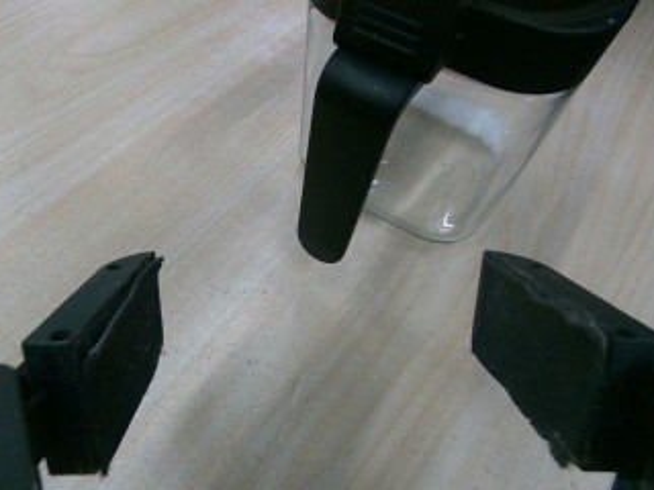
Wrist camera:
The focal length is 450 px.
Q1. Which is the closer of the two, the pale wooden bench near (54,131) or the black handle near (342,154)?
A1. black handle

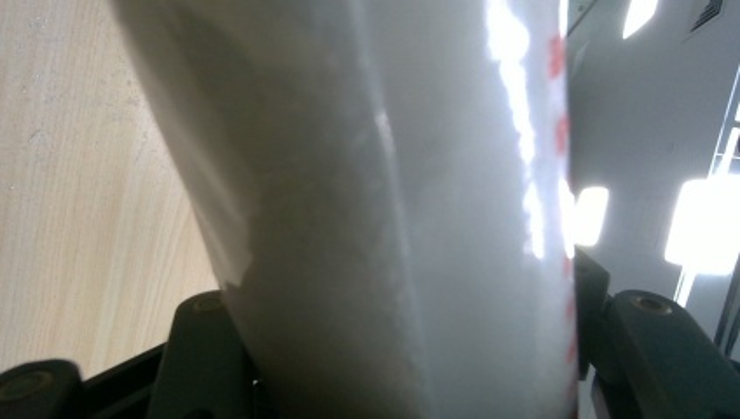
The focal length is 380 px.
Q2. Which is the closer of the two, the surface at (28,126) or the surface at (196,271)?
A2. surface at (28,126)

